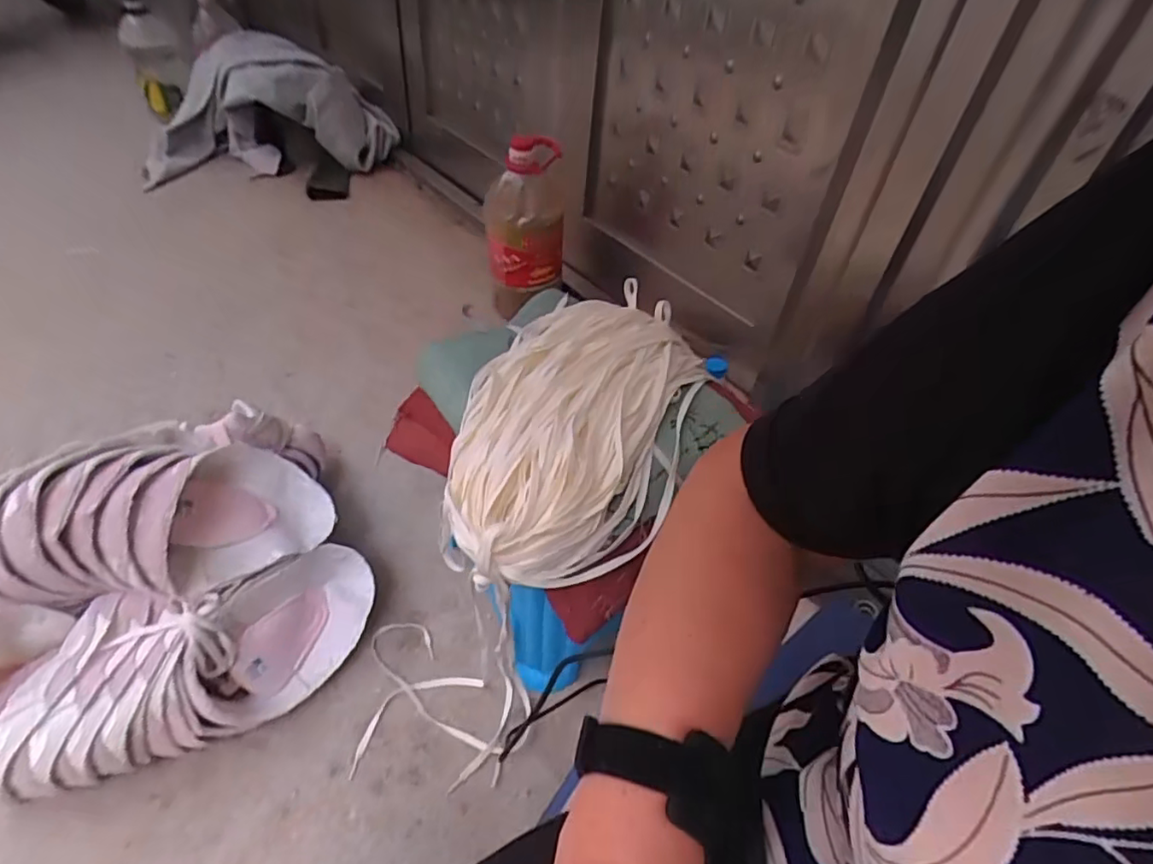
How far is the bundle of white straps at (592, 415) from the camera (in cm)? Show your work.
Opposite edges: (629, 278), (533, 587)
Actual size ≈ 34.6 cm
Apparent size = √((629 - 533)² + (587 - 278)²) = 324 px
Focal length ≈ 590 px
Depth = focal length × actual size / apparent size = 590 × 34.6 / 324 = 63.0 cm
